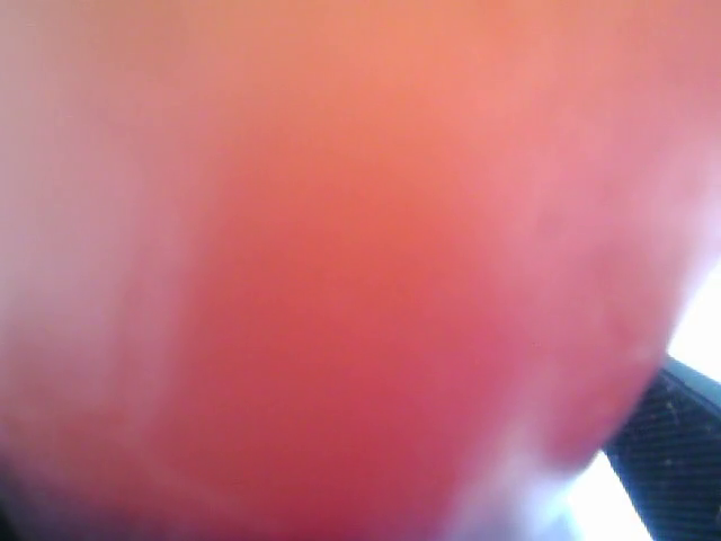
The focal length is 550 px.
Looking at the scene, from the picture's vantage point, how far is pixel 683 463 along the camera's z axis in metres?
0.07

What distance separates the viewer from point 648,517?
8.0cm

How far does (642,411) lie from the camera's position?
0.08 metres

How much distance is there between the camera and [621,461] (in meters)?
0.09

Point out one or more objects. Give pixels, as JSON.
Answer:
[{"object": "bottle", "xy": [338, 281]}]

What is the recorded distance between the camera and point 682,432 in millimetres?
76
